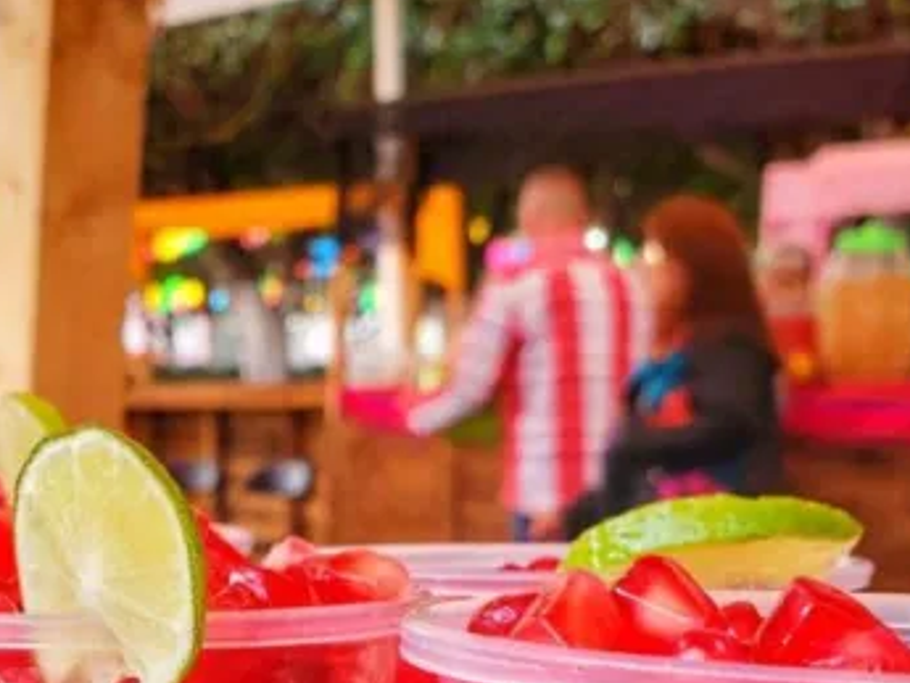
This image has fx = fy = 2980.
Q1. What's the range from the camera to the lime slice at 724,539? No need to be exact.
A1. 402 mm

